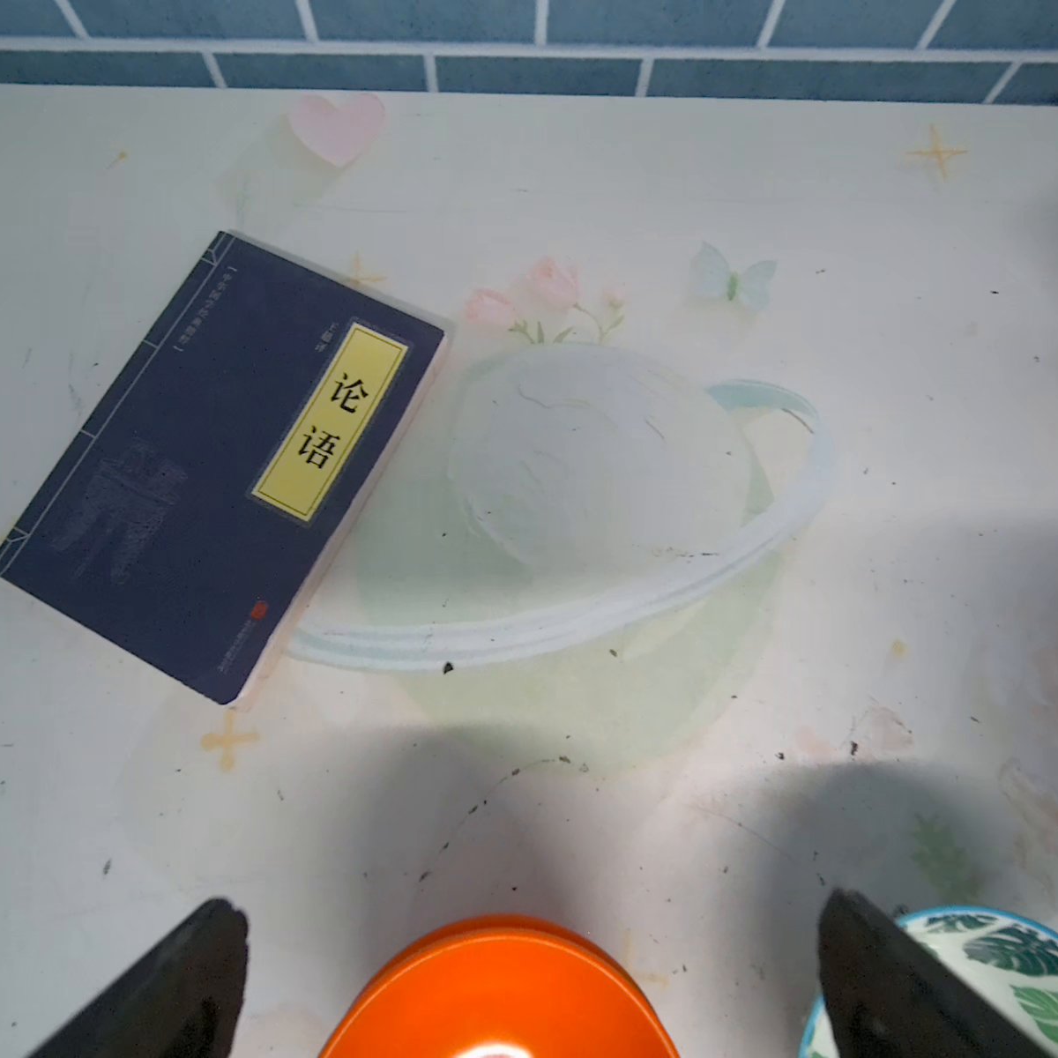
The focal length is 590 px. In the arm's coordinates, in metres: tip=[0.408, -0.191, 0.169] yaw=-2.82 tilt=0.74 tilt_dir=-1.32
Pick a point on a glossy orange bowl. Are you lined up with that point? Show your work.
Glossy orange bowl: pixel (503, 986)
Where the gripper would land if it went straight down: (508, 796)
Error right in the picture ~ -0.003 m
Error up in the picture ~ -0.053 m
Picture right, in the arm's axes = (cos(yaw), sin(yaw)) = (cos(-2.82), sin(-2.82)) = (-0.949, -0.316)
Picture up, in the arm's axes = (-sin(yaw), cos(yaw)) = (0.316, -0.949)
Move = error right * picture right + error up * picture up = -0.003 * (-0.949, -0.316) + (-0.053) * (0.316, -0.949) = (-0.014, 0.051) m
New position = tip + move = (0.408, -0.191) + (-0.014, 0.051) = (0.394, -0.140) m
Distance to move = sqrt((-0.014)**2 + 0.051**2) = 0.053 m
Lined up (within 0.02 m)? 0.053 >= 0.02, so no
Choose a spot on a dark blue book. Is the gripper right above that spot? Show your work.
Dark blue book: pixel (174, 538)
Where the gripper would land if it went straight down: (508, 796)
Error right in the picture ~ -0.145 m
Error up in the picture ~ 0.101 m
Picture right, in the arm's axes = (cos(yaw), sin(yaw)) = (cos(-2.82), sin(-2.82)) = (-0.949, -0.316)
Picture up, in the arm's axes = (-sin(yaw), cos(yaw)) = (0.316, -0.949)
Move = error right * picture right + error up * picture up = -0.145 * (-0.949, -0.316) + 0.101 * (0.316, -0.949) = (0.170, -0.050) m
New position = tip + move = (0.408, -0.191) + (0.170, -0.050) = (0.578, -0.241) m
Distance to move = sqrt(0.170**2 + (-0.050)**2) = 0.177 m
Lined up (within 0.02 m)? 0.177 >= 0.02, so no
